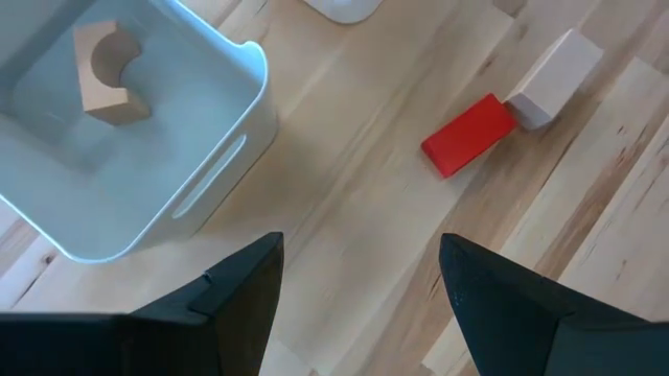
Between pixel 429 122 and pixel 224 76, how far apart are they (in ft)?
0.516

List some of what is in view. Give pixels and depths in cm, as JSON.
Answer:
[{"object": "bin", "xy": [199, 179], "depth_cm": 17.1}]

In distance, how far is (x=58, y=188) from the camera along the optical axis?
21.4 cm

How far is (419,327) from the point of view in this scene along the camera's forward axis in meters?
0.233

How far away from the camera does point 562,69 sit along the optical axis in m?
0.224

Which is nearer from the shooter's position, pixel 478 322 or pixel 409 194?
pixel 478 322

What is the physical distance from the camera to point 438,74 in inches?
10.09

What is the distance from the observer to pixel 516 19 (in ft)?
0.859

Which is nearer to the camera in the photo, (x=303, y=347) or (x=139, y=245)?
(x=139, y=245)

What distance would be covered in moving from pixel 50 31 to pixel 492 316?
13.28 inches

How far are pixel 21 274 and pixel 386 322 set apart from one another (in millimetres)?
261

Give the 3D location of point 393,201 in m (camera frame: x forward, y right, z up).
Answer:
(0.244, 0.041, -0.007)

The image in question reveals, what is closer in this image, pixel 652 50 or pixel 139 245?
pixel 139 245

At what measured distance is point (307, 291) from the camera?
23.7 centimetres

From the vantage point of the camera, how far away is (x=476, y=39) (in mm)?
260

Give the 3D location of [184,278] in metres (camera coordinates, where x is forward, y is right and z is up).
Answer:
(0.239, -0.108, -0.062)

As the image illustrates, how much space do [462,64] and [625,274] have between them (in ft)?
0.624

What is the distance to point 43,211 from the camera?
178 mm
